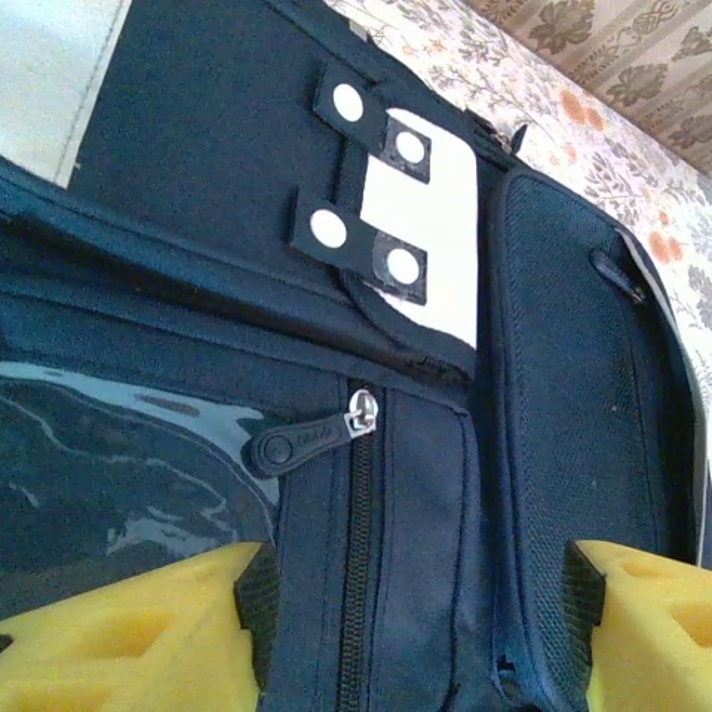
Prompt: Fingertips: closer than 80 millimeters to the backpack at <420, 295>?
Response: nope

